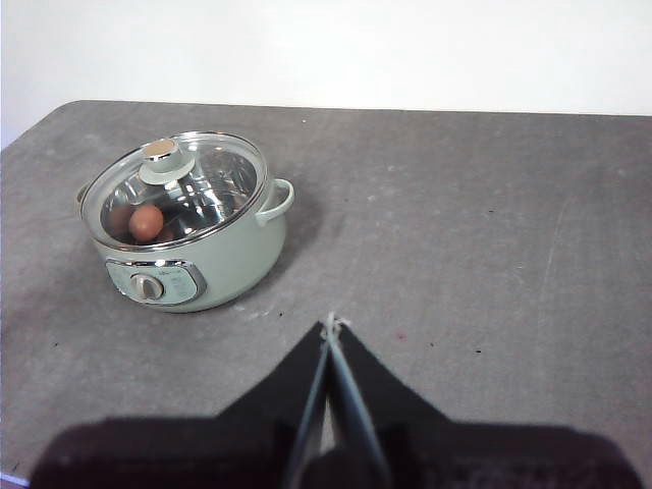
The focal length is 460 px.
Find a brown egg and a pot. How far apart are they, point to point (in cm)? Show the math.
Brown egg: pixel (146, 223), depth ~ 62.9 cm
Pot: pixel (184, 219), depth ~ 67.4 cm
Offset in the image plane ~ 3.9 cm
Depth offset = 67.4 - 62.9 = 4.5 cm
Distance = sqrt(offset in the image plane**2 + depth offset**2) = sqrt(3.9**2 + 4.5**2) = 6.0 cm
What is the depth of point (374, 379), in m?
0.095
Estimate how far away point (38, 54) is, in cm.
103.5
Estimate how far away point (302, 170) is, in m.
0.802
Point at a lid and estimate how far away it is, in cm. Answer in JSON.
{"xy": [179, 187], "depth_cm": 65.6}
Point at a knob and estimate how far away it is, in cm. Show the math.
Position in the image: (148, 287)
Edge pixels: (131, 286), (162, 286)
Size in pixels = 162 - 131 = 31 px
Physical size ~ 3.8 cm
Depth = focal length * physical size / size in pixels = 460 * 3.8 / 31 = 56.4 cm
